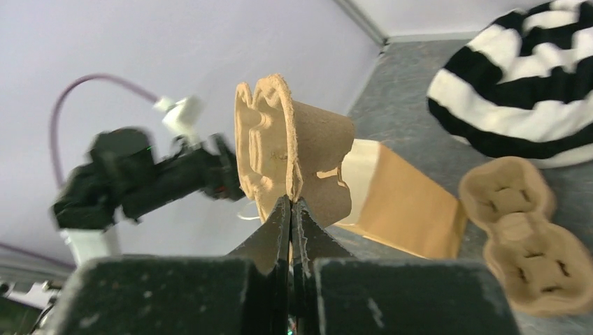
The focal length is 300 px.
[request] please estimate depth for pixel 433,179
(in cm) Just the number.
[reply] 61.3
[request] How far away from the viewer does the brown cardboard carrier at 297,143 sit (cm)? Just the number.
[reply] 14.9
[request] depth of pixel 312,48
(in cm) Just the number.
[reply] 88.2
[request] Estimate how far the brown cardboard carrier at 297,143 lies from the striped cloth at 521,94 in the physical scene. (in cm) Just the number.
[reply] 49.6
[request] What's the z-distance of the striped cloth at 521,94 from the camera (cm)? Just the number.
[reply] 47.5
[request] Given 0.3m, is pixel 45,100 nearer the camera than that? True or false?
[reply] false
